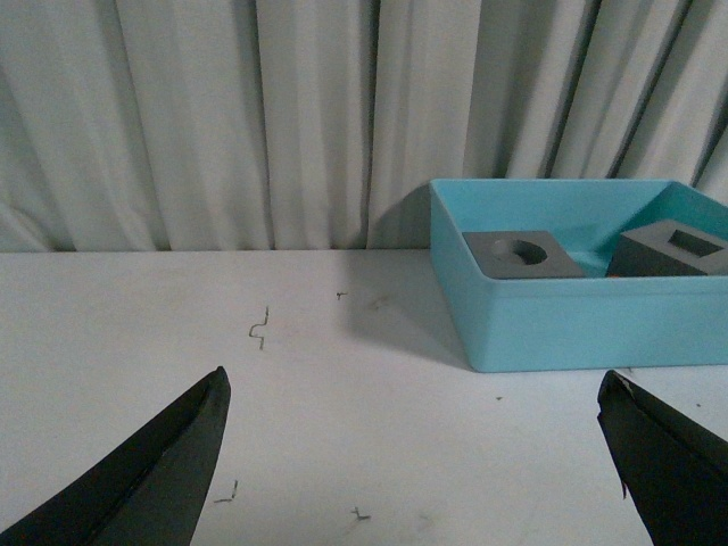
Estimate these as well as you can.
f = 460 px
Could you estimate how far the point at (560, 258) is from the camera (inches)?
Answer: approximately 17.0 inches
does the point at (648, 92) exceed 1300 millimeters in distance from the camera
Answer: no
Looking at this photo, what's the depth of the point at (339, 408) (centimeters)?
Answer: approximately 38.2 centimeters
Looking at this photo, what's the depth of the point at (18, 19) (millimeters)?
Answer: approximately 440 millimeters
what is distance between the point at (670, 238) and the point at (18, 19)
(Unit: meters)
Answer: approximately 0.695 meters
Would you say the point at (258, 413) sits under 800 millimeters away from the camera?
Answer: yes
